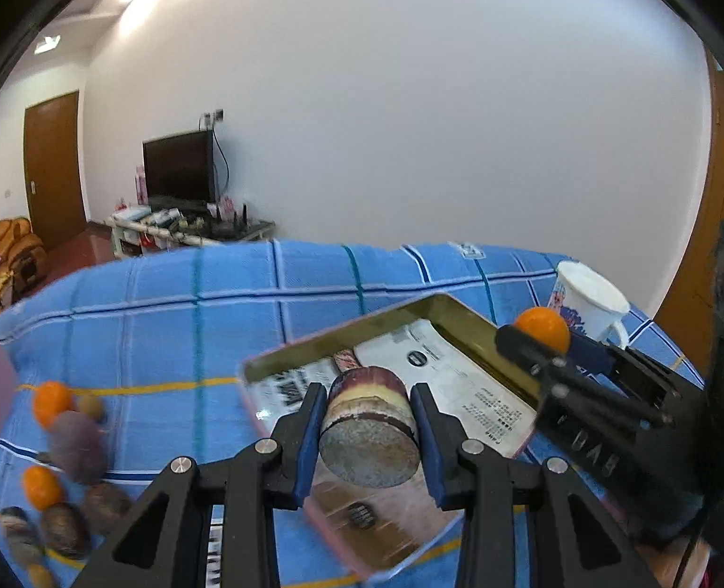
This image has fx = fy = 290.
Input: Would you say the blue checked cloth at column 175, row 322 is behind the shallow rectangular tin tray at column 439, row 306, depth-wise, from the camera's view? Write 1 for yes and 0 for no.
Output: 0
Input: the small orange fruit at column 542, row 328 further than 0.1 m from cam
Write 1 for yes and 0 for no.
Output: 1
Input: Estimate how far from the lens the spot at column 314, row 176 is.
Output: 1.280 m
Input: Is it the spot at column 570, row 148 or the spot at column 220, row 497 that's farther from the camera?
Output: the spot at column 570, row 148
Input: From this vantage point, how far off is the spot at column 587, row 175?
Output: 0.794 m
